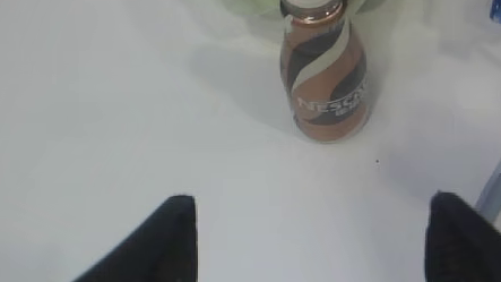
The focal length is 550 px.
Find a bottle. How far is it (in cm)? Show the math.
Position in the image: (324, 66)
Edge pixels: (283, 44), (358, 40)
Size in pixels = √((358 - 283)² + (44 - 40)²) = 75 px
True size ≈ 4.6 cm
Depth = focal length × true size / size in pixels = 550 × 4.6 / 75 = 33.7 cm
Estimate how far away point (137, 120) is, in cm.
43.6
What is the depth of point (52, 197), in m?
0.41
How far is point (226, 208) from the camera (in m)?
0.39
